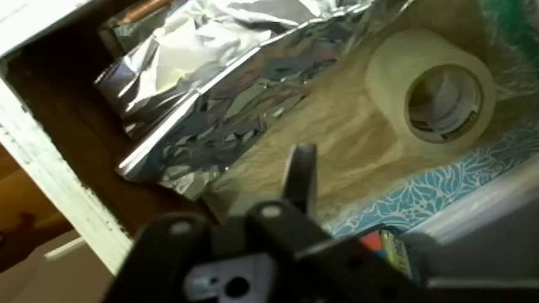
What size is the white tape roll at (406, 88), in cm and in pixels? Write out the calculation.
Actual size ≈ 7.6 cm
Opposite edges: (370, 60), (485, 127)
Apparent size = √((485 − 370)² + (127 − 60)²) = 133 px
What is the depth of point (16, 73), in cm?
23.3
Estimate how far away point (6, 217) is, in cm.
107.4
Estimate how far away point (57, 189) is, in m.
0.241
